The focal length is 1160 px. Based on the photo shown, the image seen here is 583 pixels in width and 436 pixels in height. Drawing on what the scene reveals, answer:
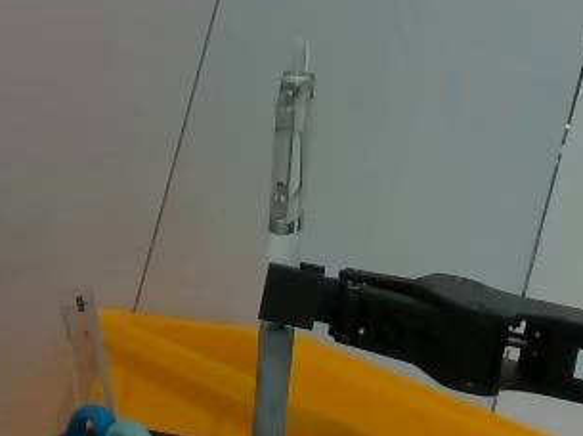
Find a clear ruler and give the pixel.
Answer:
(85, 347)

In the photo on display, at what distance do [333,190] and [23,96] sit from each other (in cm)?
23.1

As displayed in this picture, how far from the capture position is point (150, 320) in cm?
56.7

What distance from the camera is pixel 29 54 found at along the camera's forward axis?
495mm

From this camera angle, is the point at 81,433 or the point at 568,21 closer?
the point at 81,433

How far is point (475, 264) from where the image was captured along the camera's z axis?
830mm

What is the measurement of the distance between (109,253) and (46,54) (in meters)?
0.10

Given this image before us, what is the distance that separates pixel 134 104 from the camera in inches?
21.51

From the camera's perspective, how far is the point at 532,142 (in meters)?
0.85

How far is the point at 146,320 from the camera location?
565 millimetres

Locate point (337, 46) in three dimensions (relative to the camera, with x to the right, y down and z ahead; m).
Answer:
(0.026, -0.097, 0.652)

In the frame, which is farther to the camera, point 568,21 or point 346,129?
point 568,21

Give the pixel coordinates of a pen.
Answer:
(274, 377)

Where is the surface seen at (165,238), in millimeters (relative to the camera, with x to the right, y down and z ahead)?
(-63, 10, 582)

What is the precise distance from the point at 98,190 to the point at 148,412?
0.340 feet

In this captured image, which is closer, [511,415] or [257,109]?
[257,109]

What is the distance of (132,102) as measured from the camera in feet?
1.79

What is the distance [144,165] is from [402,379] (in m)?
0.17

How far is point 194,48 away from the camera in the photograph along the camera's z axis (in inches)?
22.35
